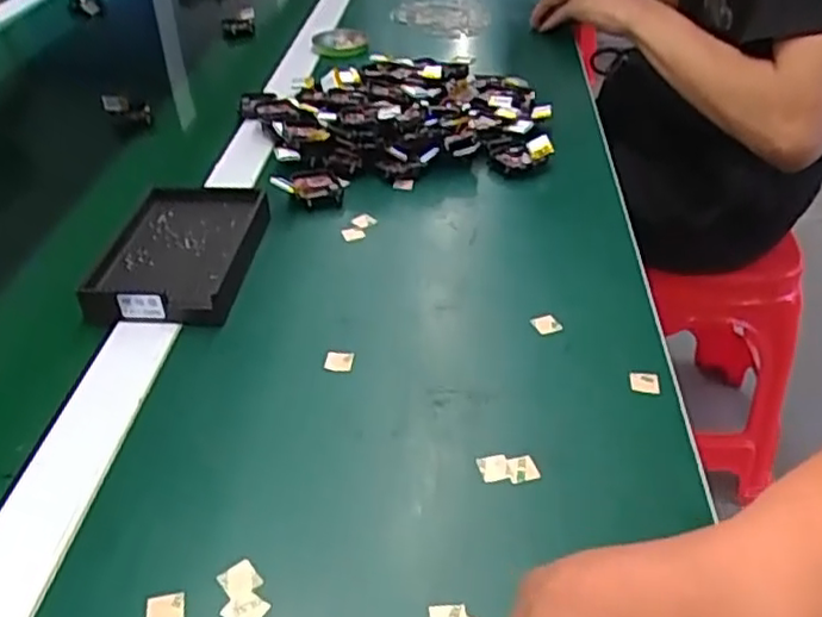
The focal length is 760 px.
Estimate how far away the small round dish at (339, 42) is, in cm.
89.4
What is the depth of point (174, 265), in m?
0.513
